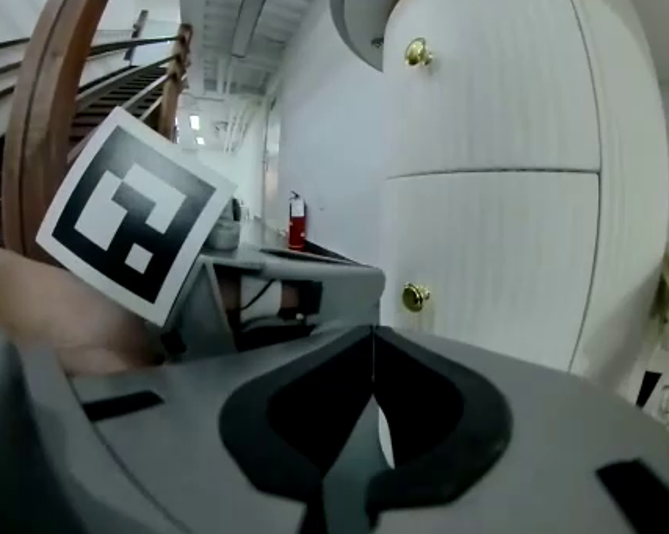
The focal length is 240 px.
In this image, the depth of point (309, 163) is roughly 1.78 metres.
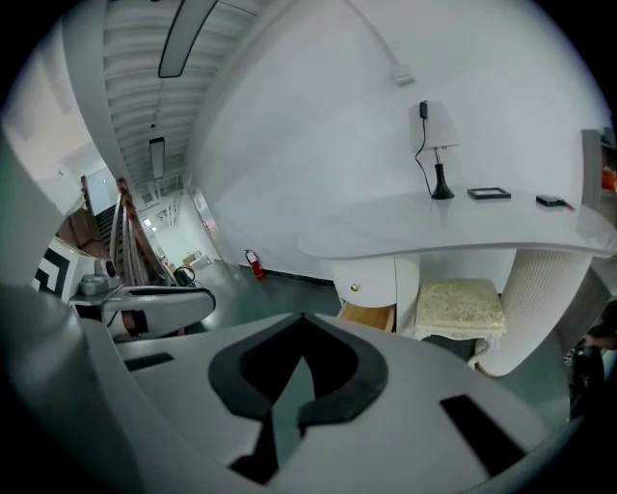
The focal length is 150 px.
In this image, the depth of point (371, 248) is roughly 0.34 metres.
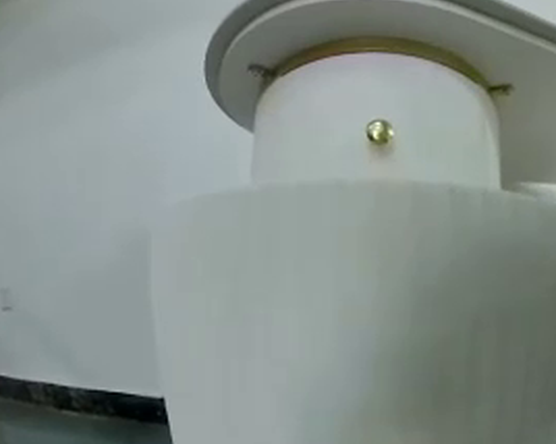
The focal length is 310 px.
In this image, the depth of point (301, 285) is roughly 0.11 metres.
